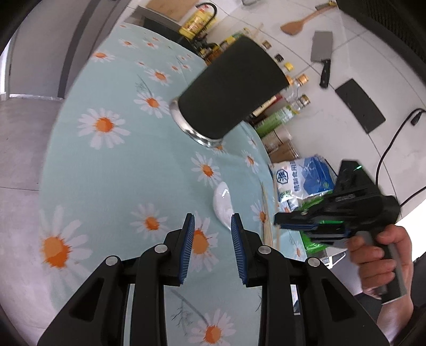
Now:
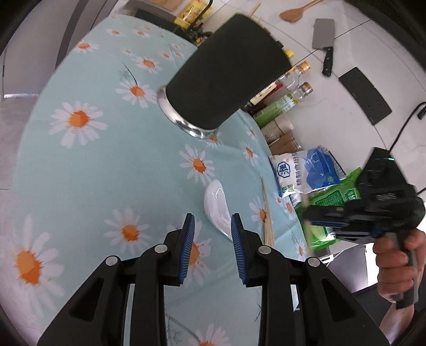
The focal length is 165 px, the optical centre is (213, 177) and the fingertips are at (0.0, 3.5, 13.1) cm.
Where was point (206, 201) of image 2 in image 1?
[215, 200]
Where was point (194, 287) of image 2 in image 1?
[204, 273]
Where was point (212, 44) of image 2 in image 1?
[220, 65]
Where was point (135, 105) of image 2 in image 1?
[151, 115]
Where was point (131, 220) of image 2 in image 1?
[153, 213]
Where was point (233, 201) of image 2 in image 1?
[237, 202]
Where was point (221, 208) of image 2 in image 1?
[227, 207]
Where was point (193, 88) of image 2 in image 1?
[203, 103]
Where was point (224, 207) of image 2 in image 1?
[229, 207]
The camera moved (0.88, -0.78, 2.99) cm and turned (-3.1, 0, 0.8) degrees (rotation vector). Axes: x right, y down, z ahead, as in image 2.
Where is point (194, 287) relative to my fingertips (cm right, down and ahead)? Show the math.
Same point in image 1: (204, 273)
Lens distortion: too large to triangulate
Estimated depth ~ 12.1 cm
Right of the camera ~ -1.7 cm
Down from the camera ~ 9.6 cm
From the fingertips = (right, down, depth) - fingertips = (-1.7, 9.6, 12.1) - (0.0, 3.5, 13.1) = (-1.7, 6.1, -1.0) cm
If I closed now, would that point be between the fingertips? no
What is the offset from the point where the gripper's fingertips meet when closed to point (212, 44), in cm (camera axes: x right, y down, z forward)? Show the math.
Same point in image 1: (220, 65)
Lens distortion: too large to triangulate
Estimated depth ~ 14.5 cm
Right of the camera ~ -0.1 cm
Down from the camera ~ -15.4 cm
From the fingertips = (right, down, depth) - fingertips = (-0.1, -15.4, 14.5) - (0.0, 3.5, 13.1) = (-0.1, -18.9, 1.4) cm
If I closed now, would that point be between the fingertips? no
